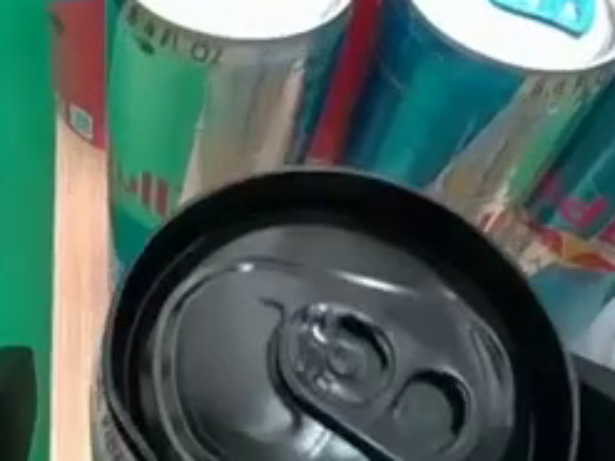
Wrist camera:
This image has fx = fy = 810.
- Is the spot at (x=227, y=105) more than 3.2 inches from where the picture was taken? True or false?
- True
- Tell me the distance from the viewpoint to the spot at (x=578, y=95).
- 7 inches
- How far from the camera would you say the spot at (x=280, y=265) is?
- 4 inches
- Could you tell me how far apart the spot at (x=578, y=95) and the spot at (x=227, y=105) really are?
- 3 inches
